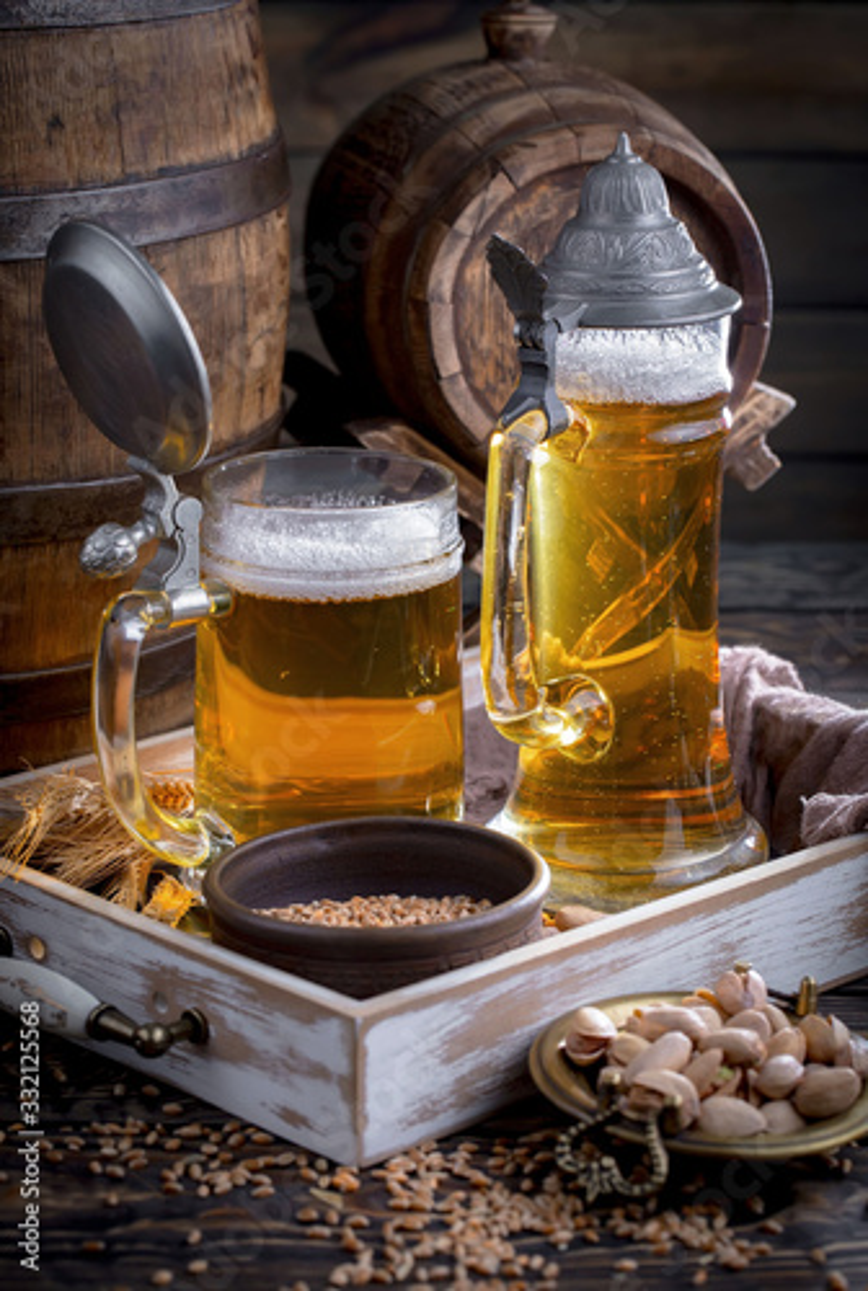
1. Of the glass beer mug with lid at pixel (616, 553) and the pistachio shell at pixel (665, 1096), which sits deeper in the scene?
the glass beer mug with lid
2. Please report the distance between the lens and the clay bowl. Roughly is fine.
101 cm
3. The metal hinged lid at pixel (133, 391) is how far from the pistachio shell at pixel (665, 1096)? Roughly is fine.
28 cm
